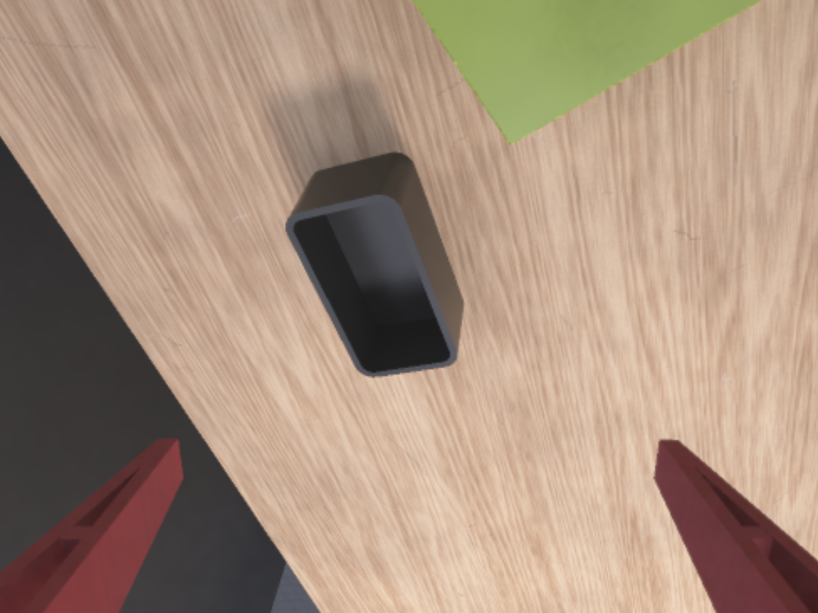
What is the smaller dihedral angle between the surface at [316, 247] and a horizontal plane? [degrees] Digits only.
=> 90
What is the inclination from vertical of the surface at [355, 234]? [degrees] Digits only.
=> 90
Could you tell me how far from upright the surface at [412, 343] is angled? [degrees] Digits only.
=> 0
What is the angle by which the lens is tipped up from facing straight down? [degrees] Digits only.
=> 40
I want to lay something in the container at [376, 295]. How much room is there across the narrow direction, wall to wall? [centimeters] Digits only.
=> 3
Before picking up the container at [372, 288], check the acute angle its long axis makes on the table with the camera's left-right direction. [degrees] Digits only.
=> 71
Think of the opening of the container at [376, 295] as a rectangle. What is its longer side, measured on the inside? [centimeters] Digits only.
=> 6
